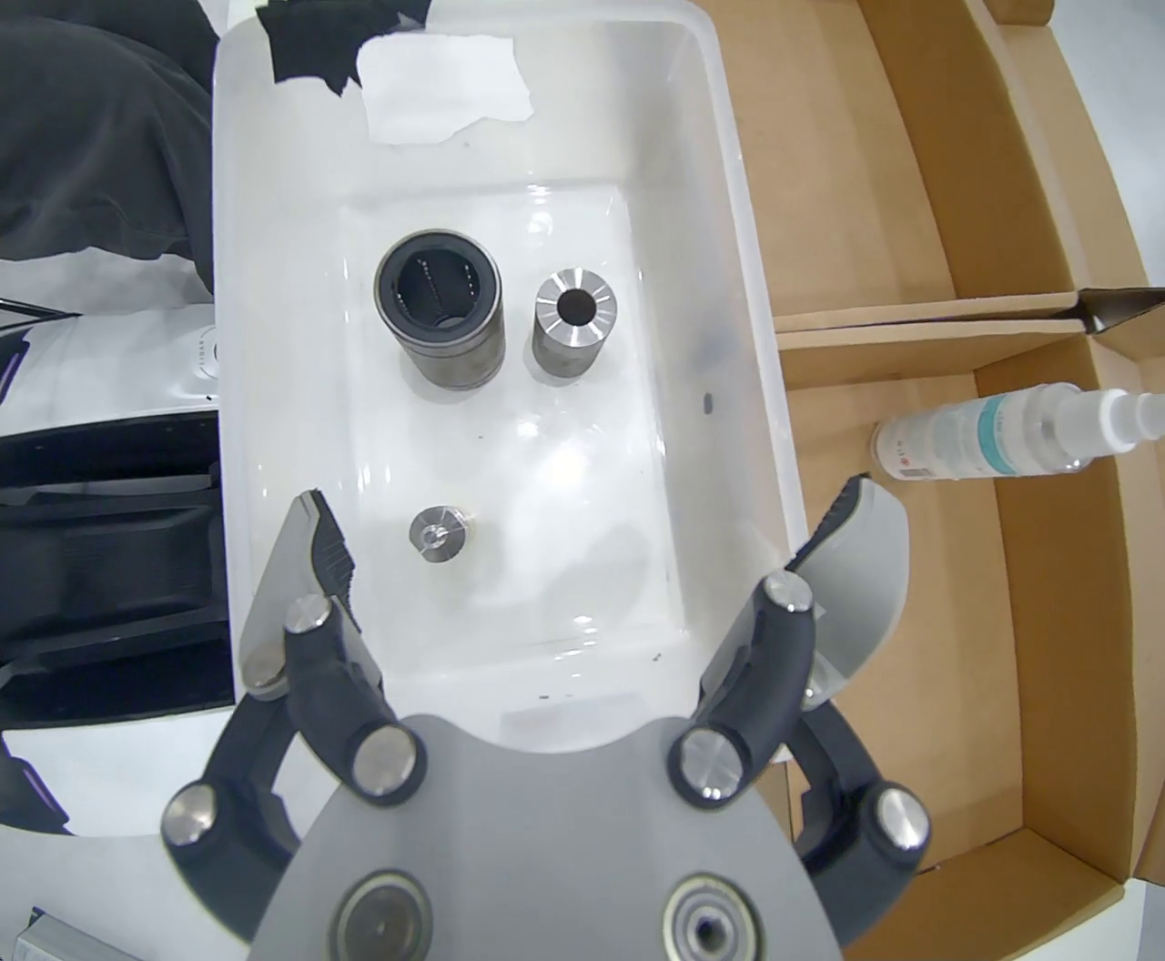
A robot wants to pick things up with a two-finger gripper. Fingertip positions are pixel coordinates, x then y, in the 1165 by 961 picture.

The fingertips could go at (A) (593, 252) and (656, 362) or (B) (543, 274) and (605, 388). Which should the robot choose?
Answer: B

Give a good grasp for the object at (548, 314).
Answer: [[569, 407], [573, 260]]

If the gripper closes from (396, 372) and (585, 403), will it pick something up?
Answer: No

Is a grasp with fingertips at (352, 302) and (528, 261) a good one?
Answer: Yes

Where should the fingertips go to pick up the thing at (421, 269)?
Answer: [[377, 345], [522, 288]]

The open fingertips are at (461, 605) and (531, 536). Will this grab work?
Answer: No

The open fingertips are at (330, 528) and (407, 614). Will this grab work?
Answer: No

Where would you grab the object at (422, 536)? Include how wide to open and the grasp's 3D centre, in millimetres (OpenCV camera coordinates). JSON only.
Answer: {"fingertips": [[435, 485], [466, 572]], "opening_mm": 46, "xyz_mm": [-60, 34, 218]}

